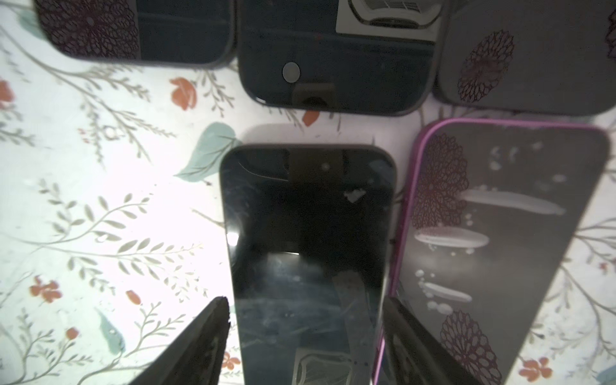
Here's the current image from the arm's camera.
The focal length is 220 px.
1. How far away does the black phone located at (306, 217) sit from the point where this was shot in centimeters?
The camera is 9.0 centimeters from the black phone located at (306, 217).
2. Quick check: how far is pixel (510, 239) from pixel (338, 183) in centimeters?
Looks like 7.7 centimeters.
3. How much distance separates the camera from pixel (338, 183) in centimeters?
It's 8.6 centimeters away.
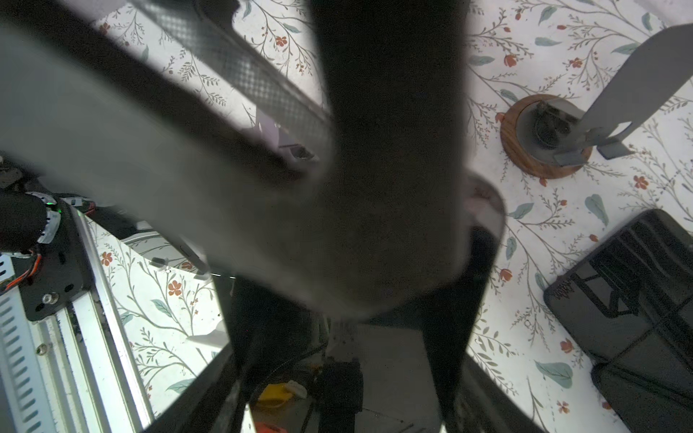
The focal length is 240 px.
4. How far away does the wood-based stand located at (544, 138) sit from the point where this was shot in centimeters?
The camera is 25.8 centimeters from the wood-based stand located at (544, 138).
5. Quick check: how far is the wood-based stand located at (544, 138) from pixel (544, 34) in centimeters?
Looks like 14.1 centimeters.
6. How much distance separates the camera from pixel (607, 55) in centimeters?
It's 28.6 centimeters away.
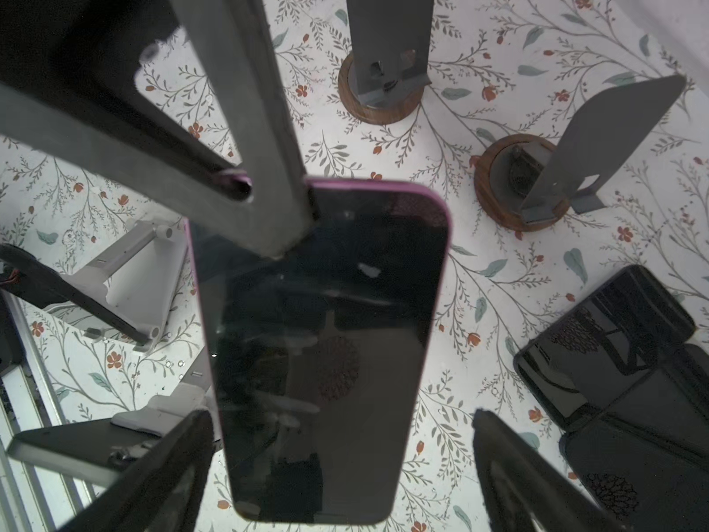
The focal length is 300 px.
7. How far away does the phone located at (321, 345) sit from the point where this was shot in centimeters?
The camera is 9.2 centimeters from the phone located at (321, 345).
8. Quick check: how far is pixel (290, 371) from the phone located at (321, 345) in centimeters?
Looks like 1.5 centimeters.
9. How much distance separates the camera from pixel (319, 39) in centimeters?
It's 33.2 centimeters away.
